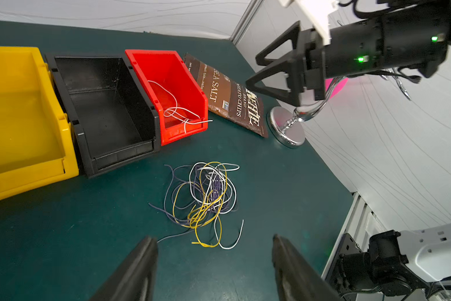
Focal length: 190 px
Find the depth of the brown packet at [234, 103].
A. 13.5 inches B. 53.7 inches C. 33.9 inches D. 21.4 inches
D
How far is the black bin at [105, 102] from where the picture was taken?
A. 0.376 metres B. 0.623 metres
A
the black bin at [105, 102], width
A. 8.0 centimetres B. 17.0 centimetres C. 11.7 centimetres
C
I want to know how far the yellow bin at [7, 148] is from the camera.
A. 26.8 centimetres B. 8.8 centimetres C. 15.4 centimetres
A
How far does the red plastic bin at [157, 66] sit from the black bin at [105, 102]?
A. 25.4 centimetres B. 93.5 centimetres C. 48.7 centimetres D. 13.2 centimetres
D
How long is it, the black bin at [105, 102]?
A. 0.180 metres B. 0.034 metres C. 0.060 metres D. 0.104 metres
A
